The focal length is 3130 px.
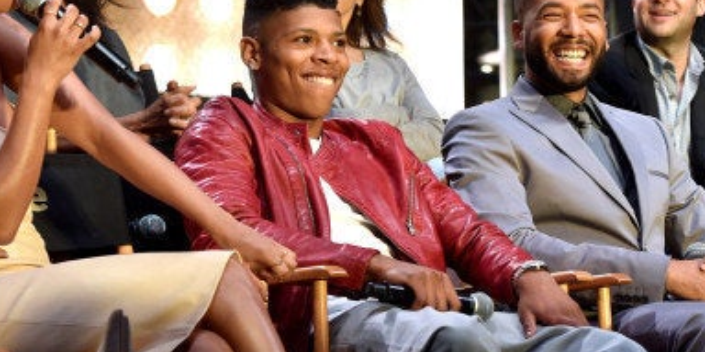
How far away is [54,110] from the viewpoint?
568 cm

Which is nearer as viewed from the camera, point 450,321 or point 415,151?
point 450,321

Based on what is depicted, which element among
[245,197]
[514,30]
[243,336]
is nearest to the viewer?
[243,336]

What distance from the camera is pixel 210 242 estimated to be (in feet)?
18.7

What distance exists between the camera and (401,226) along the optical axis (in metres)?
6.25

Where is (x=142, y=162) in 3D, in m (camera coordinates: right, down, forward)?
(-0.37, -0.02, 5.56)

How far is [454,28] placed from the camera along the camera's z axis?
1061cm

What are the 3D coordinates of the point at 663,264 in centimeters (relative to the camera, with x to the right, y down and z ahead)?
(63, 18, 634)

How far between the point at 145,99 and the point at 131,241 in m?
0.76

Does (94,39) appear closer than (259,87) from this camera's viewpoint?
Yes

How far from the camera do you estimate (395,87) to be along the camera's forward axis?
329 inches

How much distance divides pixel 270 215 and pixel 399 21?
14.5ft

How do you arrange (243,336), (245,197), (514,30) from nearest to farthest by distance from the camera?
(243,336), (245,197), (514,30)

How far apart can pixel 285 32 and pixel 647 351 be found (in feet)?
3.25

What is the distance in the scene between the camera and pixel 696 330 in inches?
234

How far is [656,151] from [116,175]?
1.23 meters

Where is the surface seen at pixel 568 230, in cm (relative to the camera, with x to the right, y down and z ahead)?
(47, 12, 677)

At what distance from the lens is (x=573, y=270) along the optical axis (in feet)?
21.1

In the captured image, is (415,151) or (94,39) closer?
(94,39)

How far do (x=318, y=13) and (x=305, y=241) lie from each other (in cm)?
75

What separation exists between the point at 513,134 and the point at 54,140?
102cm

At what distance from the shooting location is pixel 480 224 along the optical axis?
636 centimetres

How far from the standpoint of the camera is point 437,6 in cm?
1057
